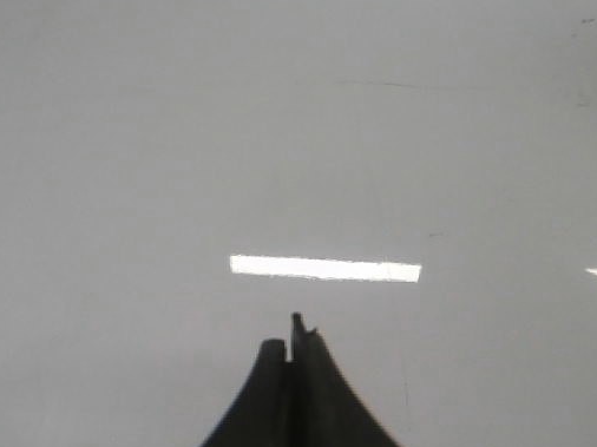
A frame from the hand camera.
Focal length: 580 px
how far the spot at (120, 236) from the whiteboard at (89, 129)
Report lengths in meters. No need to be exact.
About 0.07 m.

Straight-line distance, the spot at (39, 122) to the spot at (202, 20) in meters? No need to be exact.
Around 0.12 m, point to point.

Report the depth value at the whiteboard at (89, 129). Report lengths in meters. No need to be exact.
I'd estimate 0.37 m.

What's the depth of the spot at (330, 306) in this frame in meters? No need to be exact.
Around 0.35 m.

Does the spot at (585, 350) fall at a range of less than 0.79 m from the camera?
yes

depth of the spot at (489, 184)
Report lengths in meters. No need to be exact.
The depth is 0.37 m.

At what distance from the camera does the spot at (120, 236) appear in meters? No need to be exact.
0.36 m.

